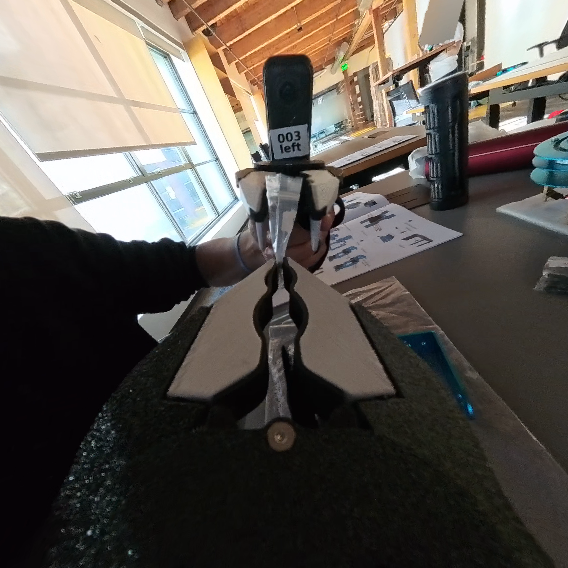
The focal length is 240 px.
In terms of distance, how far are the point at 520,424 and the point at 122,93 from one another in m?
3.285

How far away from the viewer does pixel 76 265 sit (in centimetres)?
30.6

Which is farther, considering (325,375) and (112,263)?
(112,263)

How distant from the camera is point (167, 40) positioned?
3.360m

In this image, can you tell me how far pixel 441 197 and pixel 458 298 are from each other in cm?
24.0

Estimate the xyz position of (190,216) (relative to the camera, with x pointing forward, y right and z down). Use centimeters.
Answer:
(331.0, -129.2, -93.5)

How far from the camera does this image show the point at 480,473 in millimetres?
49

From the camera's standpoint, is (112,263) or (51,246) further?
(112,263)

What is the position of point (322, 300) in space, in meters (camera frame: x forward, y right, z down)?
(0.098, 0.016, 0.007)

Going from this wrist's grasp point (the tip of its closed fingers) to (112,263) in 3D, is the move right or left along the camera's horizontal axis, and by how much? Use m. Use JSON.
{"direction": "left", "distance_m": 0.248}

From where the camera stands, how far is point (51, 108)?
159.7 centimetres

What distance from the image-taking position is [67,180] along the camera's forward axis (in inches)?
67.78

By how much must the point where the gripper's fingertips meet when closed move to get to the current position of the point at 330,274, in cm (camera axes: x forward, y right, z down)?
(22.5, 7.5, 0.0)

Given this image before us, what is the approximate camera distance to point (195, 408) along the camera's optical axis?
61mm

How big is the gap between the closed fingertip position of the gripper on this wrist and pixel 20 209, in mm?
1997

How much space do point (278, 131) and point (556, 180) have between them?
0.299 metres

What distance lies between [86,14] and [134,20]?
916mm

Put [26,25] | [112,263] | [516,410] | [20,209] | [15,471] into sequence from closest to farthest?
1. [516,410]
2. [15,471]
3. [112,263]
4. [20,209]
5. [26,25]

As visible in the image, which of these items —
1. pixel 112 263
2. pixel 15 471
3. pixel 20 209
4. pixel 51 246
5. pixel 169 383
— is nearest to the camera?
pixel 169 383

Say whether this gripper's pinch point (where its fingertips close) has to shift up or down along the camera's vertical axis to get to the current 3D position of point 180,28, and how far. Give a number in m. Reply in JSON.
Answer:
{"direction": "up", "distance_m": 4.019}

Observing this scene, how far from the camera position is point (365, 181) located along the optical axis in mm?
1103

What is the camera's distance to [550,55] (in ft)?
5.100

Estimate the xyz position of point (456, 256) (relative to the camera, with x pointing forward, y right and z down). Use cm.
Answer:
(29.7, 21.5, -3.4)

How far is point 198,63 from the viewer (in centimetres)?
380.5

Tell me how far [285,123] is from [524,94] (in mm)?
2053

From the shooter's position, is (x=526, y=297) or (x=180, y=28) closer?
(x=526, y=297)

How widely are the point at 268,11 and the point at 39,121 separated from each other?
4938 mm
